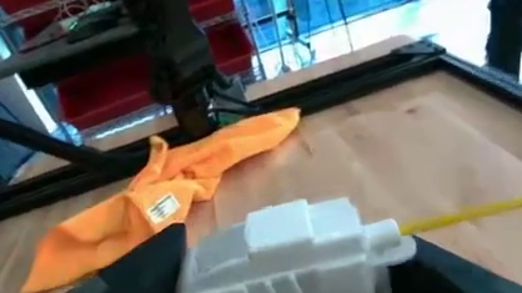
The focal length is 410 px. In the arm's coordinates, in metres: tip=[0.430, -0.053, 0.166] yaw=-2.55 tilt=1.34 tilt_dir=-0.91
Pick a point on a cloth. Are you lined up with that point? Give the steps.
Cloth: pixel (165, 192)
Going straight down, the gripper lands at: (291, 241)
Error right in the picture ≈ -0.152 m
Error up in the picture ≈ 0.270 m
Picture right, in the arm's axes = (cos(yaw), sin(yaw)) = (cos(-2.55), sin(-2.55)) = (-0.830, -0.558)
Picture up, in the arm's axes = (-sin(yaw), cos(yaw)) = (0.558, -0.830)
Move = error right × picture right + error up × picture up = -0.152 × (-0.830, -0.558) + 0.270 × (0.558, -0.830) = (0.277, -0.139) m
Target = tip + move = (0.430, -0.053) + (0.277, -0.139) = (0.707, -0.192) m
Distance to move = √(0.277² + (-0.139)²) = 0.310 m
Lined up (within 0.02 m)? 0.310 ≥ 0.02, so no
